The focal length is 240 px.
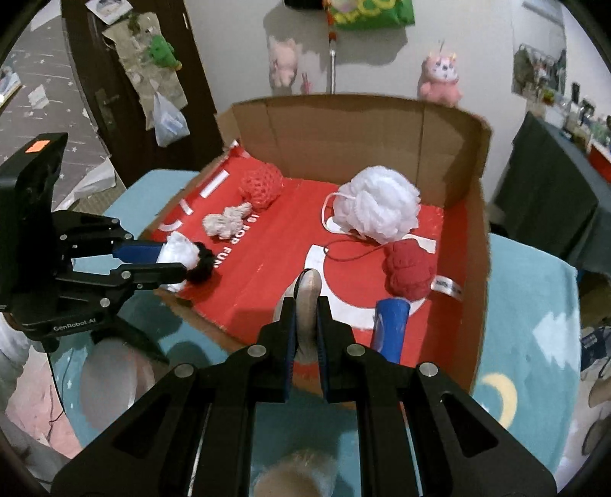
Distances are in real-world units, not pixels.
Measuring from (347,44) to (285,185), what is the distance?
3.033ft

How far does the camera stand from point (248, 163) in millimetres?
365

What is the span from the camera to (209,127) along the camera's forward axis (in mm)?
1413

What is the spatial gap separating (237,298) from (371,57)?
1.086 m

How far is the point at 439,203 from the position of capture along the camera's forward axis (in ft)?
0.886

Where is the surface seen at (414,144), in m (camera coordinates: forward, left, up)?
(0.235, -0.129, 0.115)

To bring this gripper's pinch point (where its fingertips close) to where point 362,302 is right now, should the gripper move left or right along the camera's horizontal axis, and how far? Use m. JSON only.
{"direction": "right", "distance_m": 0.054}

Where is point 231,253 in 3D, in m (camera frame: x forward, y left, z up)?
(0.283, 0.088, -0.011)

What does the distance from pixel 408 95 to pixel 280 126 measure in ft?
2.869

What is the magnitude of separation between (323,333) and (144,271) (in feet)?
0.400

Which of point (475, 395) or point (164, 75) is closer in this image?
point (475, 395)

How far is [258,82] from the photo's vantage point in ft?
3.647

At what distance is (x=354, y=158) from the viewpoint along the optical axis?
0.292m

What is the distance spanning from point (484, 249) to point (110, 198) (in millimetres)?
1381

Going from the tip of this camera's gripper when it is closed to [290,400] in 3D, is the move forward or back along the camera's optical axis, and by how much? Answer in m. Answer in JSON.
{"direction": "forward", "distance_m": 0.036}

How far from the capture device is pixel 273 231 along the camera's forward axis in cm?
29.5

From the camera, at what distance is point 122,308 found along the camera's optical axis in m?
0.254

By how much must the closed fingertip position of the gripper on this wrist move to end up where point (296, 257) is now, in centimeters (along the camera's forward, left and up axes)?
(13.1, 0.9, 2.2)

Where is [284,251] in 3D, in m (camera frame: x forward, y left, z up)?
(0.270, 0.022, -0.008)

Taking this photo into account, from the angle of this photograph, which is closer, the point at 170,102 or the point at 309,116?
the point at 309,116

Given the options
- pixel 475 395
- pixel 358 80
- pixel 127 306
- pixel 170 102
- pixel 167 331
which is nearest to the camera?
pixel 475 395

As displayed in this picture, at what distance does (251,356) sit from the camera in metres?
0.074

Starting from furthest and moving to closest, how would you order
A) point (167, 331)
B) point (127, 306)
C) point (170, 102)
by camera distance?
point (170, 102) → point (127, 306) → point (167, 331)

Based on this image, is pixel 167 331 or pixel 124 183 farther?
pixel 124 183

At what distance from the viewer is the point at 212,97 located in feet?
4.347

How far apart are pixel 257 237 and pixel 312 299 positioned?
0.633 feet

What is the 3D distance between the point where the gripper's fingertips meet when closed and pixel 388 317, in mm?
91
